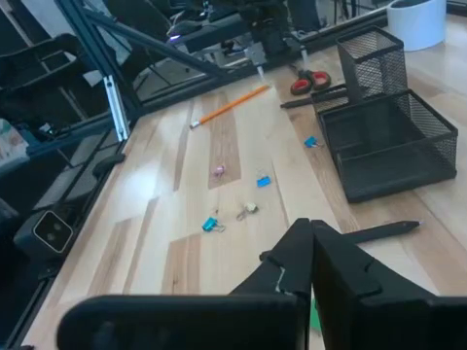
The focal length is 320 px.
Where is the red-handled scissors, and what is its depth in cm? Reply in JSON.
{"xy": [314, 81], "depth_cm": 56.5}
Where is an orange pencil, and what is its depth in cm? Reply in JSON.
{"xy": [263, 87], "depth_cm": 64.1}
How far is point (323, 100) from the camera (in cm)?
50.7
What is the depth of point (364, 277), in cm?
6.5
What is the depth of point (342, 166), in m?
0.347
